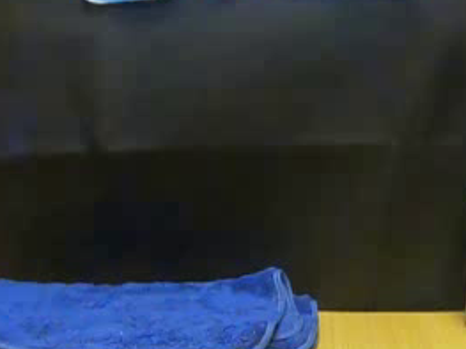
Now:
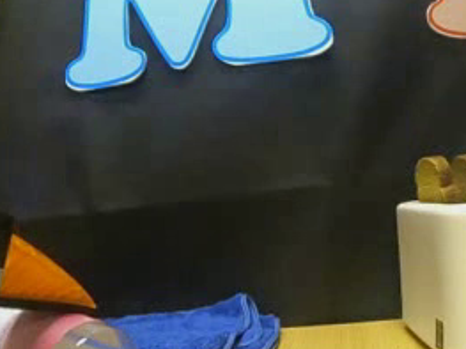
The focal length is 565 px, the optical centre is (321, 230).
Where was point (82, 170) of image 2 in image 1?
[89, 99]
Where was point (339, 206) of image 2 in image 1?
[401, 172]
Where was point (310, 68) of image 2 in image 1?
[386, 4]
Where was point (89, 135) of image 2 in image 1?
[103, 57]
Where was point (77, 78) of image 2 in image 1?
out of view
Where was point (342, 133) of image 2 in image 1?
[416, 85]
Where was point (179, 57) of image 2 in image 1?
out of view
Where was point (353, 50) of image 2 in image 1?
out of view
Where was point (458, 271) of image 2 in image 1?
out of view
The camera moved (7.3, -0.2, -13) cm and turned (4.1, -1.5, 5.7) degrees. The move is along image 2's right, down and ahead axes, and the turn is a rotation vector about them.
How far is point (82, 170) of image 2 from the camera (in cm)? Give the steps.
In image 1: (89, 99)
Lens distortion: too large to triangulate
Depth ~ 71.4 cm
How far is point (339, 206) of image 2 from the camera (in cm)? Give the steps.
In image 1: (401, 172)
Lens distortion: too large to triangulate
Depth ~ 71.7 cm
